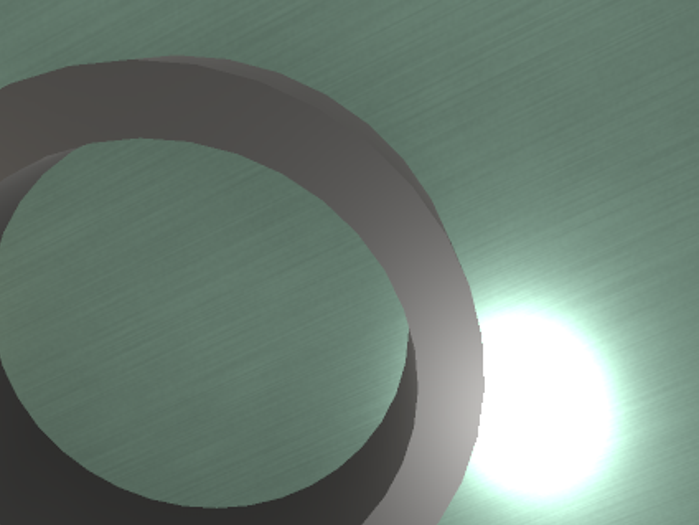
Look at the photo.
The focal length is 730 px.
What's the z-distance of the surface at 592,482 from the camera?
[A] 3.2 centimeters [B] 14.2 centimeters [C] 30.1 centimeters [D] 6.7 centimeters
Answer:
B
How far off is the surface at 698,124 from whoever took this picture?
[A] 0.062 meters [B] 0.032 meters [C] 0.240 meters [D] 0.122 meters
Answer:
D
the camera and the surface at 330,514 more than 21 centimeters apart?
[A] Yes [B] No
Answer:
B
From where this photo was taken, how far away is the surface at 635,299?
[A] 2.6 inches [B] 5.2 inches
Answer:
B
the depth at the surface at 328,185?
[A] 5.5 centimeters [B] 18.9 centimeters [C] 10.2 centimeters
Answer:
C
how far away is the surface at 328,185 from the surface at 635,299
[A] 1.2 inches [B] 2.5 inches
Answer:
B
